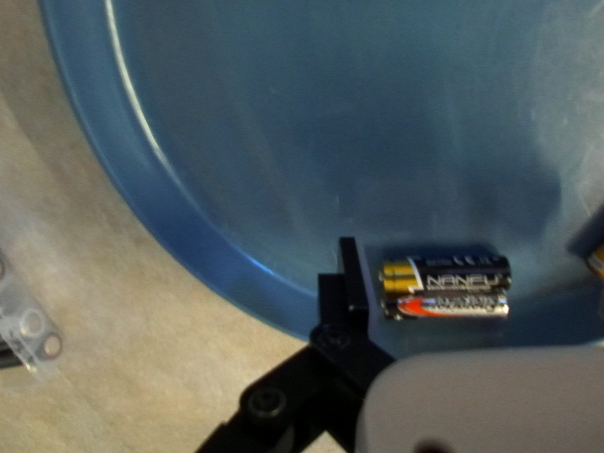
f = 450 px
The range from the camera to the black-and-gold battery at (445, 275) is 0.173 m.
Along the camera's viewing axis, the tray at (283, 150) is 0.167 m out.
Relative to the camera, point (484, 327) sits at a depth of 0.187 m.
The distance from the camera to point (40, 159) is 0.181 m.
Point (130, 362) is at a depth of 0.235 m.
